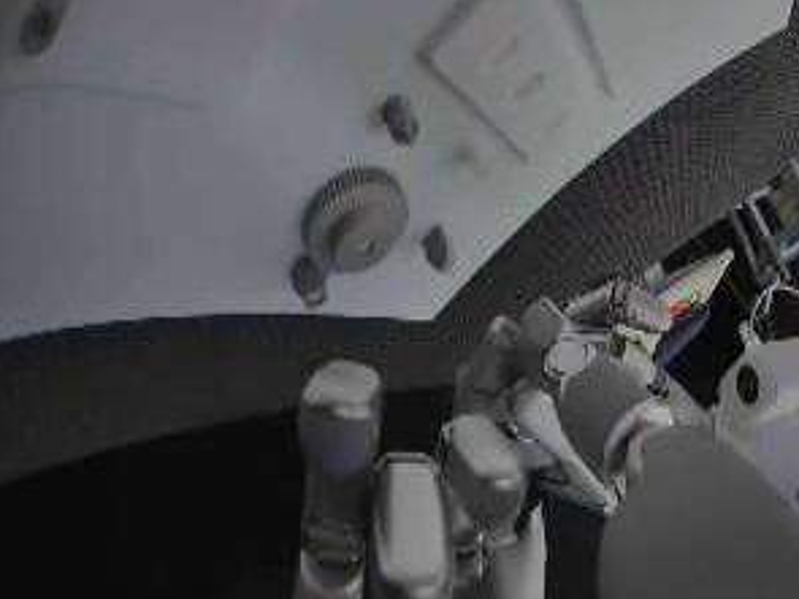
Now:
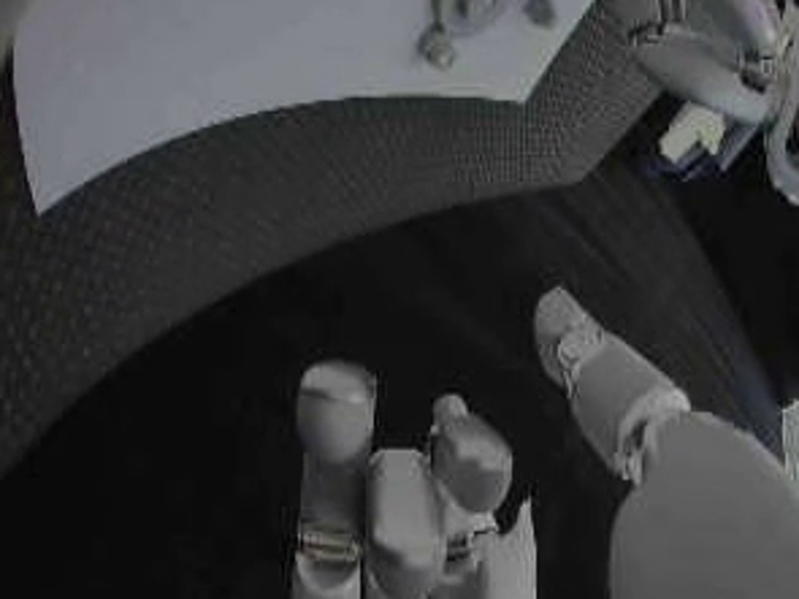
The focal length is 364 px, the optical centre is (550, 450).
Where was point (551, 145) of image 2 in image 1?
[463, 358]
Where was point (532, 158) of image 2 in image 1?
[441, 368]
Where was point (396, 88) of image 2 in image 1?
[269, 311]
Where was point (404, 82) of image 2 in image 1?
[278, 307]
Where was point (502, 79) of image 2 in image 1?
[398, 307]
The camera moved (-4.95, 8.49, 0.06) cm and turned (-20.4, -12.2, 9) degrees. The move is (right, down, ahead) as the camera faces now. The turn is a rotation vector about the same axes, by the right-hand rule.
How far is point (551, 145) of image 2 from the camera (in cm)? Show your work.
Same point in image 1: (463, 358)
Lens distortion: too large to triangulate
Depth ≈ 44.6 cm
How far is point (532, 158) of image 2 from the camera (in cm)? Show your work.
Same point in image 1: (441, 368)
Lens distortion: too large to triangulate
Depth ≈ 44.3 cm
